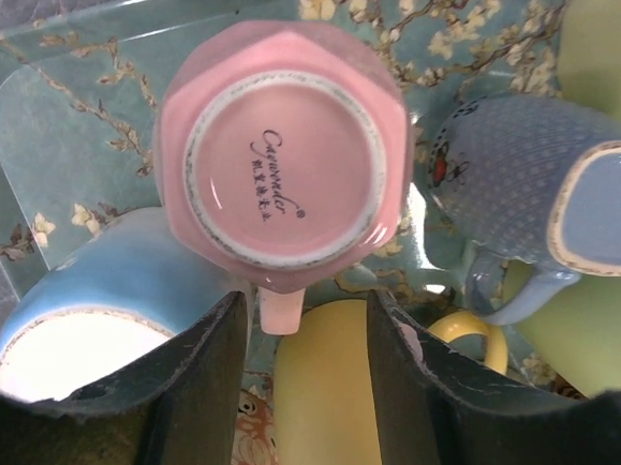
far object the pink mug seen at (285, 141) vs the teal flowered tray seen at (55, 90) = The teal flowered tray.
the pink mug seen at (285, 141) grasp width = 67 millimeters.
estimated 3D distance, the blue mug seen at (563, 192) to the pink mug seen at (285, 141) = 88 millimeters.
